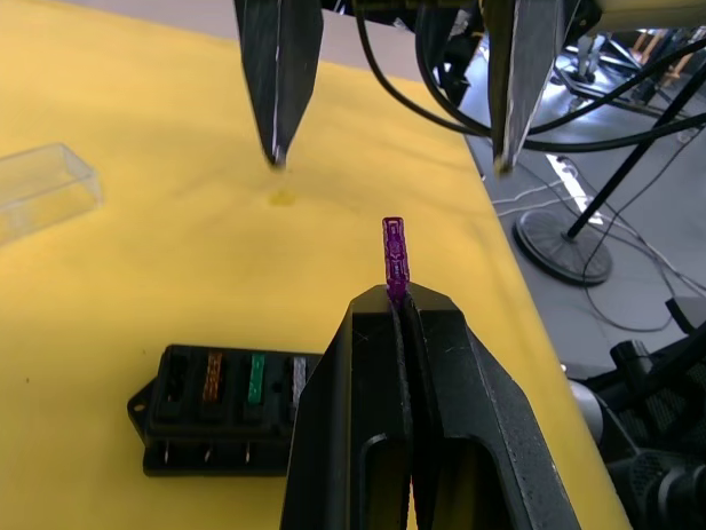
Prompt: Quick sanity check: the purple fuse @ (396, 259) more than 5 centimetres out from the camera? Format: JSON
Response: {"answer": true}

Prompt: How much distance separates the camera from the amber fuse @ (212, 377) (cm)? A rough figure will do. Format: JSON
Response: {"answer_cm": 17}

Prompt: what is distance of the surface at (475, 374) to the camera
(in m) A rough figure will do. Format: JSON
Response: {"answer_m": 0.07}

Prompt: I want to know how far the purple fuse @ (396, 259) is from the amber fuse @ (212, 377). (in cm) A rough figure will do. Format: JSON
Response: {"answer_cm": 10}

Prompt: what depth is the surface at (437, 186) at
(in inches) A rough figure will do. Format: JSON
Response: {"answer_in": 14}

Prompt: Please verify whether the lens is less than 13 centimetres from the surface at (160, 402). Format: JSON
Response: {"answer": false}

